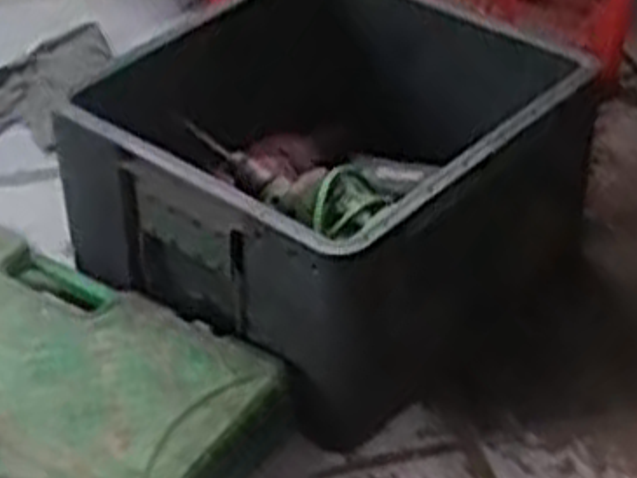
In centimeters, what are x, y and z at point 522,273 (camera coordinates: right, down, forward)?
(18.0, 3.0, 116.0)

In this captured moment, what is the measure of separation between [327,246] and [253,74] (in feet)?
1.092

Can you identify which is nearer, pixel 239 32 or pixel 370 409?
pixel 370 409

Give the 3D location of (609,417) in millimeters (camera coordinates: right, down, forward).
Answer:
(246, 152, 1111)

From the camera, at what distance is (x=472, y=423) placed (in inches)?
43.46

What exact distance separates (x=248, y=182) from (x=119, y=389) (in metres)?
0.243

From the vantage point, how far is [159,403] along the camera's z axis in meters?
1.031

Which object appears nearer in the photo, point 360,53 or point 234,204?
point 234,204

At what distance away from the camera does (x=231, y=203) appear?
1.046m

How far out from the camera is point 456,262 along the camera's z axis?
1.082 meters

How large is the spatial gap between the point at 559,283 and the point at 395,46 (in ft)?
0.925

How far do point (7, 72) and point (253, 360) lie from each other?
66.2 cm

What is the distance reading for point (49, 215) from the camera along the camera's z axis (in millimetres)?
1351

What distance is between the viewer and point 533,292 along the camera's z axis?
1170 millimetres

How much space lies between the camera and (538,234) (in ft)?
3.846

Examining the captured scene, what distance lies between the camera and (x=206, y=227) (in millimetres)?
1074

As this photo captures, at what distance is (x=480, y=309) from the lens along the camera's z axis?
112.4 cm

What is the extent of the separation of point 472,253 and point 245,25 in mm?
325

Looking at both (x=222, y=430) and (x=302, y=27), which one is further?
(x=302, y=27)

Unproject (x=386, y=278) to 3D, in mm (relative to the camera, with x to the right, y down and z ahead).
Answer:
(54, 31, 1034)

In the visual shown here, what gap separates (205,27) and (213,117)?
0.287 ft
